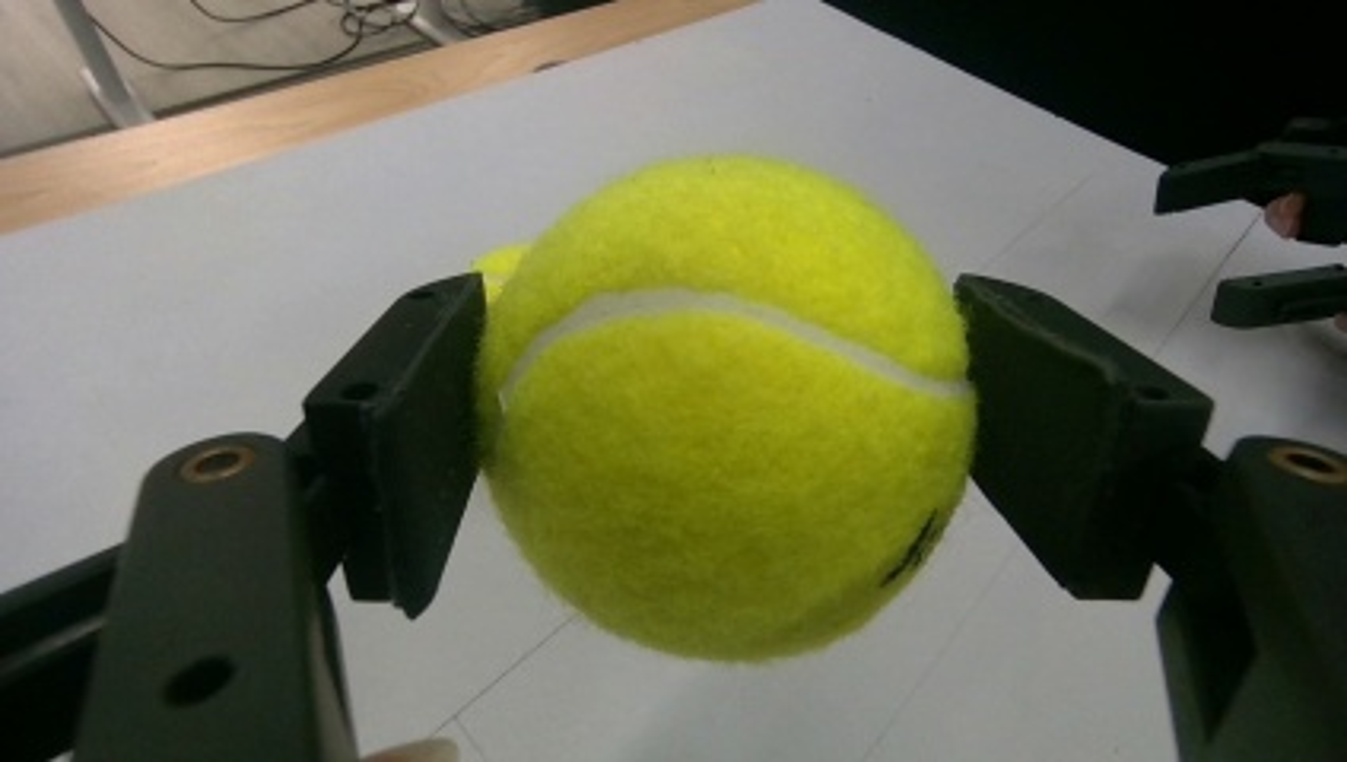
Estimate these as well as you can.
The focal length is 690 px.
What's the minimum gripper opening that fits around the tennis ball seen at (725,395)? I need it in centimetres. 6.6 centimetres
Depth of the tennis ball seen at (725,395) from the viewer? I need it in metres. 0.078 metres
